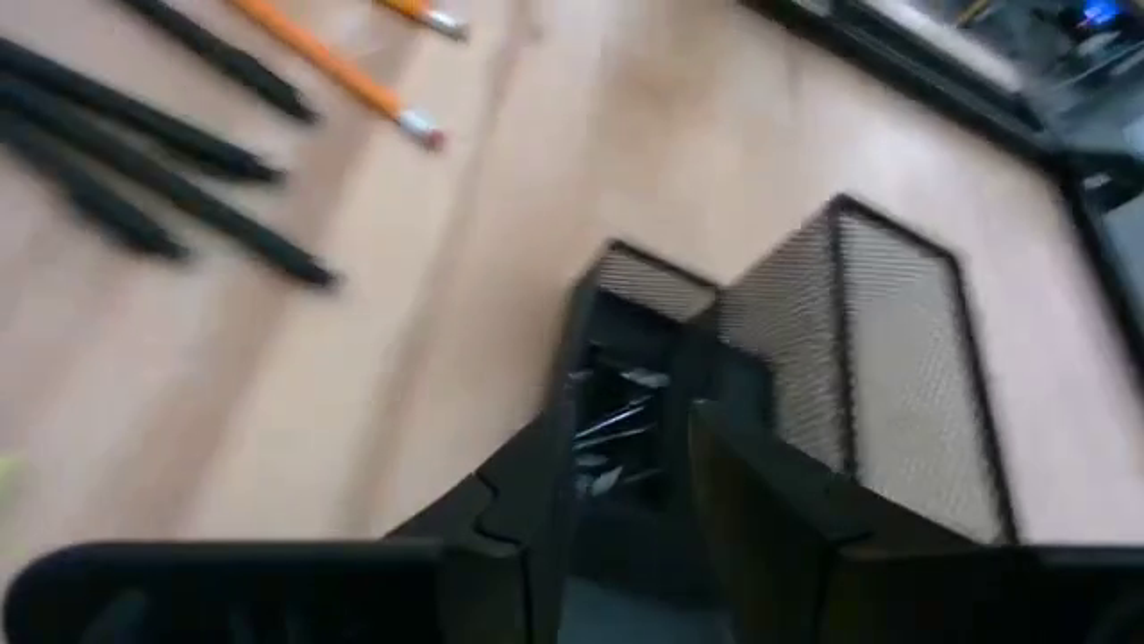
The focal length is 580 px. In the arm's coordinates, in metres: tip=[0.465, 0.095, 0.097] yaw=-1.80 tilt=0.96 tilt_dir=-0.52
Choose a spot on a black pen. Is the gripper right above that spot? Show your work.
Black pen: pixel (227, 59)
Going straight down, the gripper lands at: (493, 527)
Error right in the picture ≈ -0.123 m
Error up in the picture ≈ 0.162 m
Picture right, in the arm's axes = (cos(yaw), sin(yaw)) = (cos(-1.80), sin(-1.80)) = (-0.227, -0.974)
Picture up, in the arm's axes = (-sin(yaw), cos(yaw)) = (0.974, -0.227)
Move = error right × picture right + error up × picture up = -0.123 × (-0.227, -0.974) + 0.162 × (0.974, -0.227) = (0.186, 0.083) m
Target = tip + move = (0.465, 0.095) + (0.186, 0.083) = (0.651, 0.178) m
Length of the move = √(0.186² + 0.083²) = 0.204 m
Lined up (within 0.02 m)? 0.204 ≥ 0.02, so no
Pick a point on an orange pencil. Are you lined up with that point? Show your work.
Orange pencil: pixel (376, 95)
Going straight down, the gripper lands at: (493, 527)
Error right in the picture ≈ -0.068 m
Error up in the picture ≈ 0.170 m
Picture right, in the arm's axes = (cos(yaw), sin(yaw)) = (cos(-1.80), sin(-1.80)) = (-0.227, -0.974)
Picture up, in the arm's axes = (-sin(yaw), cos(yaw)) = (0.974, -0.227)
Move = error right × picture right + error up × picture up = -0.068 × (-0.227, -0.974) + 0.170 × (0.974, -0.227) = (0.181, 0.028) m
Target = tip + move = (0.465, 0.095) + (0.181, 0.028) = (0.646, 0.123) m
Length of the move = √(0.181² + 0.028²) = 0.183 m
Lined up (within 0.02 m)? 0.183 ≥ 0.02, so no
